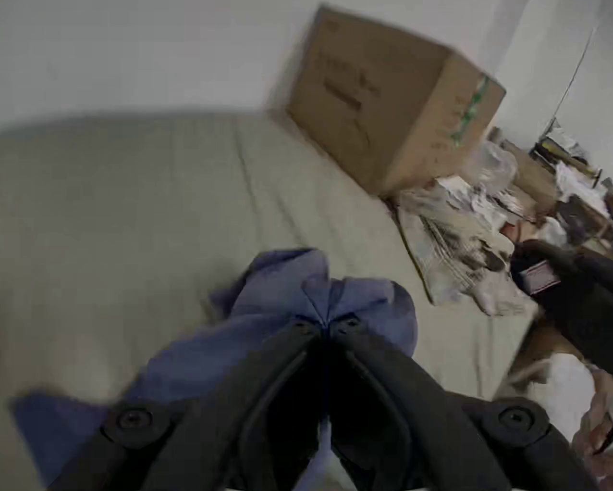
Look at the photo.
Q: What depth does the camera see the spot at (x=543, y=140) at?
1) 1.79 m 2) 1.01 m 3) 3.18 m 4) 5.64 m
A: 1) 1.79 m
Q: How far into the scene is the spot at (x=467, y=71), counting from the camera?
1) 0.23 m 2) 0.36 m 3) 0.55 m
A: 3) 0.55 m
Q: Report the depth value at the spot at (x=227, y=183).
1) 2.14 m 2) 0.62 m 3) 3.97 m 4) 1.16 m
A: 2) 0.62 m
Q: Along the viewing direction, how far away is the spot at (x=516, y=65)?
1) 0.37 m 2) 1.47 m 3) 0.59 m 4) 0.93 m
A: 2) 1.47 m
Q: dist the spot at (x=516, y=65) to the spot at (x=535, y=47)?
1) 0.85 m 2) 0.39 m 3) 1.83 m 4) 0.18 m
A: 2) 0.39 m
